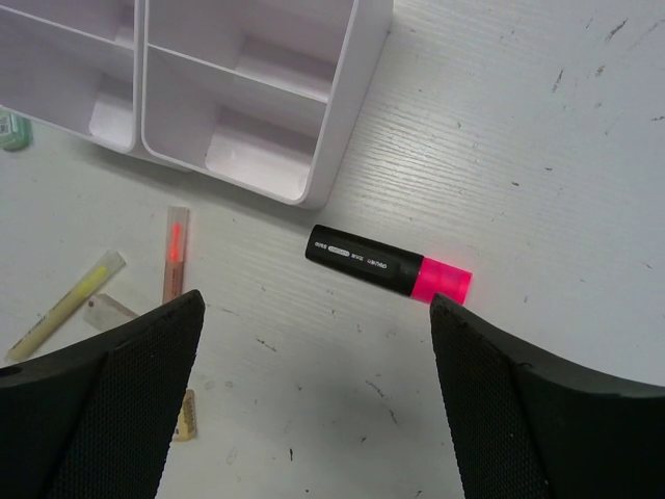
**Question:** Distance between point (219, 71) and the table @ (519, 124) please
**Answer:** The direct distance between point (219, 71) and the table @ (519, 124) works out to 18.3 cm.

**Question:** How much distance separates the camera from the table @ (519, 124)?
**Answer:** The range from the camera to the table @ (519, 124) is 25.5 cm.

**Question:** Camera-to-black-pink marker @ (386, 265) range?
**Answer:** The distance from the camera to the black-pink marker @ (386, 265) is 25.5 cm.

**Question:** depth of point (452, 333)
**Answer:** The distance between the lens and point (452, 333) is 12.1 cm.

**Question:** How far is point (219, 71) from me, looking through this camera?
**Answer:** In camera coordinates, point (219, 71) has a depth of 18.6 cm.

